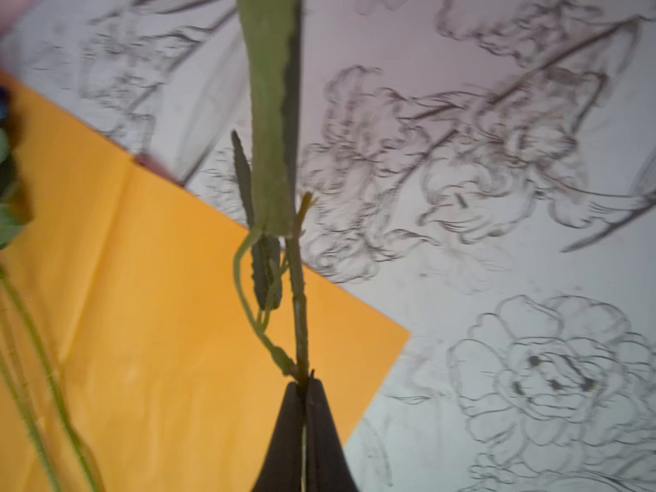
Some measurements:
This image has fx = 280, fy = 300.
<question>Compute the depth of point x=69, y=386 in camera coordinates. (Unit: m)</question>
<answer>Depth: 0.273 metres.</answer>
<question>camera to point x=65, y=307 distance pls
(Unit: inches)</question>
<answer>10.5 inches, roughly.</answer>
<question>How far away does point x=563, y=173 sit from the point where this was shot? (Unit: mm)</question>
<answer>176 millimetres.</answer>
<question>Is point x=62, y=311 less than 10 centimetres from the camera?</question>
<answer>Nope.</answer>
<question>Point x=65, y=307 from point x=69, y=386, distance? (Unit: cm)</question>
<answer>About 8.0 centimetres.</answer>
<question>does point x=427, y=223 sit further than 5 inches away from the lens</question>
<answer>Yep.</answer>
